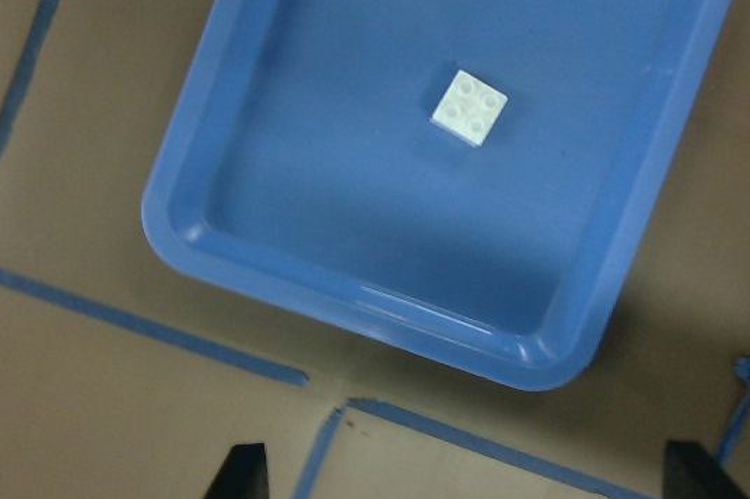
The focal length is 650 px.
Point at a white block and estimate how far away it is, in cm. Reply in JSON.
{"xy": [472, 104], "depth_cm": 38.4}
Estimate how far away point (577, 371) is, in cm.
36.7
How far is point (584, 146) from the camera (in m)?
0.408
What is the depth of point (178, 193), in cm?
36.2
